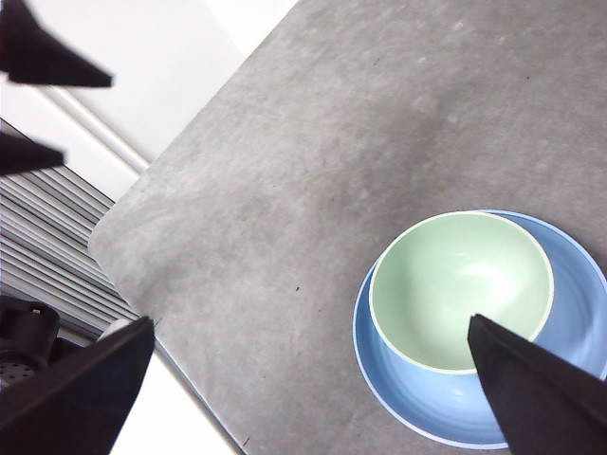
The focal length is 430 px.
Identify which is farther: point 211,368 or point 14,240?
point 14,240

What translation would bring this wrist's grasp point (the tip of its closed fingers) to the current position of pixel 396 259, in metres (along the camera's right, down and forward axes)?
(0.072, -0.002, 0.239)

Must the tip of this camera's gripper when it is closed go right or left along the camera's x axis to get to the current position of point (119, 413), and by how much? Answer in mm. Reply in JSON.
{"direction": "left", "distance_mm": 48}

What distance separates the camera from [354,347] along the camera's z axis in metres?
0.400

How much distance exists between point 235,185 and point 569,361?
0.469 meters

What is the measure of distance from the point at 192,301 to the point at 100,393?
46.1 cm

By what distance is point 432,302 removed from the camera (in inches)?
14.55

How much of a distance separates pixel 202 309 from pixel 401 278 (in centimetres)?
27.1

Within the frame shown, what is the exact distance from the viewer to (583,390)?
80 millimetres

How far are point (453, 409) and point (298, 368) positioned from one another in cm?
15.0

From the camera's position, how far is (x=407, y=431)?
0.339m

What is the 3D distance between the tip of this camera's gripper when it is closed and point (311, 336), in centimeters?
31.5

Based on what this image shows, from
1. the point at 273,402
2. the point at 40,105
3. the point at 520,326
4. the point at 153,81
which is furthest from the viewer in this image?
the point at 153,81

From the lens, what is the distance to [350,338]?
40.6cm

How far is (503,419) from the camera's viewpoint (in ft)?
0.344

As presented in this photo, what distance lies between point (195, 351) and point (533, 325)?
1.163 ft

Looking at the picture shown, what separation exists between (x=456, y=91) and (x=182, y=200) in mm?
432

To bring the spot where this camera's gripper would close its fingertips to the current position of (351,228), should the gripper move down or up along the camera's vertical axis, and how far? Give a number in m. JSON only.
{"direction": "up", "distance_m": 0.027}

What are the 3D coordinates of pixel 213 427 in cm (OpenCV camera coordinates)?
(-9.7, 20.1, 42.9)

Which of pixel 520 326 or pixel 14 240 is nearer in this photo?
pixel 520 326

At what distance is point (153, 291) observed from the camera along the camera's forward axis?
59.4cm

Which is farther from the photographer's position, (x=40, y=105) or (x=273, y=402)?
(x=40, y=105)

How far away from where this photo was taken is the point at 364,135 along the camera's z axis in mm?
552

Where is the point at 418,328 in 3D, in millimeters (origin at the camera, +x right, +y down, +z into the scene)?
(89, 85, 354)

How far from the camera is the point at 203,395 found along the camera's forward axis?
17.94 inches

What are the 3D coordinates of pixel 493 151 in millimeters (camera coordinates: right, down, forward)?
(187, -77, 440)

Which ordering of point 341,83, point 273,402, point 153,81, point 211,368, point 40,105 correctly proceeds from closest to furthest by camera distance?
point 273,402 < point 211,368 < point 341,83 < point 40,105 < point 153,81
